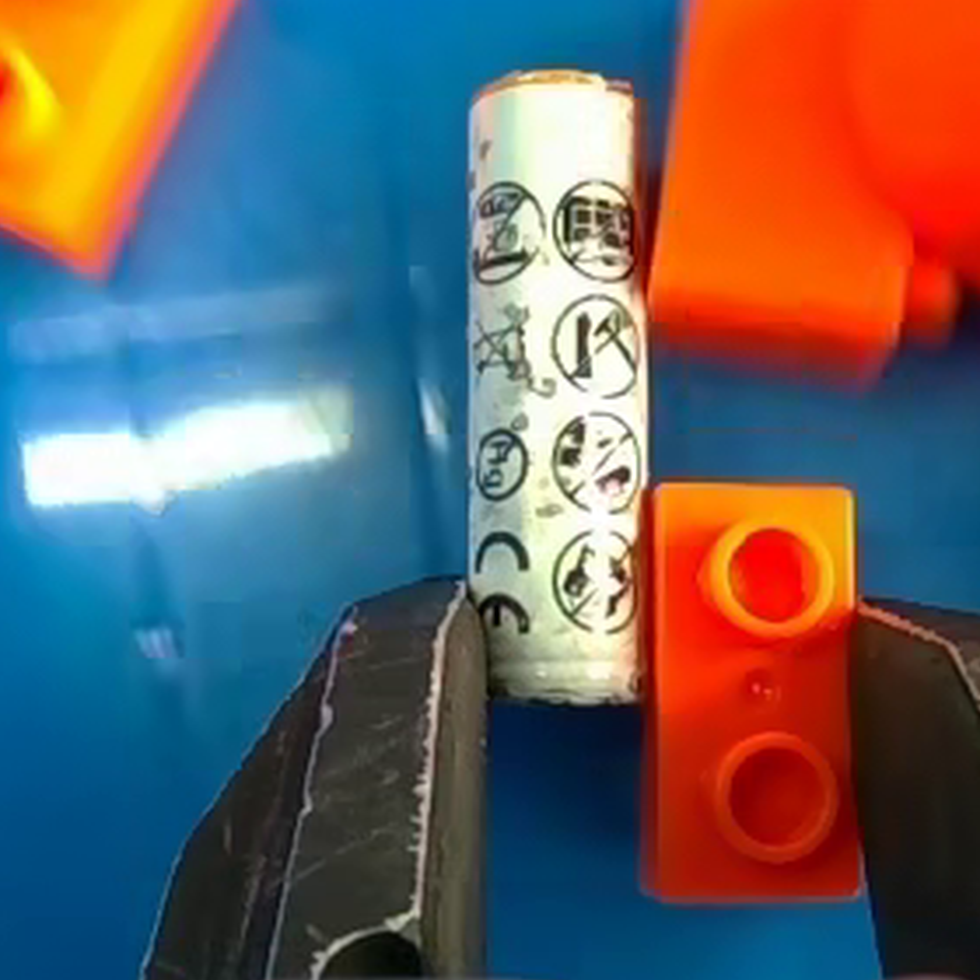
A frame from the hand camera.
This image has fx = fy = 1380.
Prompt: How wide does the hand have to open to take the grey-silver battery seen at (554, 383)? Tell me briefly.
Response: Looks like 14 mm.

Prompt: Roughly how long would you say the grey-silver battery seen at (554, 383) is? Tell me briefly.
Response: It's 49 mm long.

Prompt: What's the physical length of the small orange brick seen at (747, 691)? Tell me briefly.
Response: It's 32 mm long.

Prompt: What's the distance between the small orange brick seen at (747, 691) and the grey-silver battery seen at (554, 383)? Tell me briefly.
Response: About 28 mm, straight-line.

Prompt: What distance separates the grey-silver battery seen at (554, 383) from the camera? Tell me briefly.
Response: It's 107 mm away.

